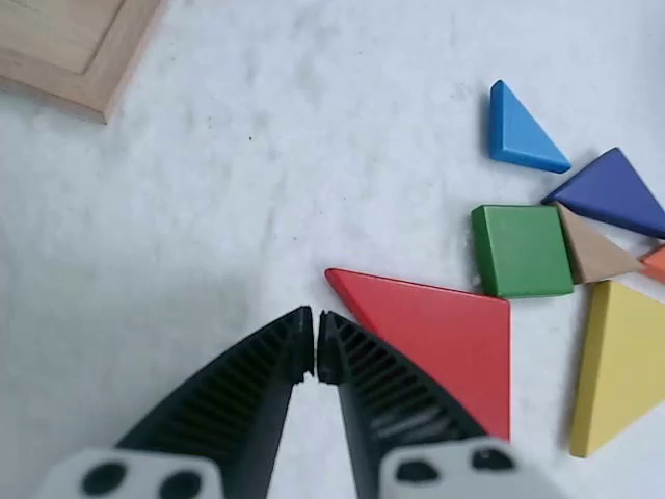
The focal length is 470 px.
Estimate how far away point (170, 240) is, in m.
0.151
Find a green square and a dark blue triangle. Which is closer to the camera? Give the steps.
Green square: at (521, 246), depth ~ 17.7 cm
Dark blue triangle: at (608, 192), depth ~ 19.9 cm
Comparison: 17.7 < 19.9
Answer: green square
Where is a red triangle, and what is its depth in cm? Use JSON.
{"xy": [451, 332], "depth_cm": 16.3}
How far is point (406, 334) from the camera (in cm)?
15.9
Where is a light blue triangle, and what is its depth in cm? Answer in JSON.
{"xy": [521, 142], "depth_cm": 19.4}
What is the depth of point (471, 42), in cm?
20.9
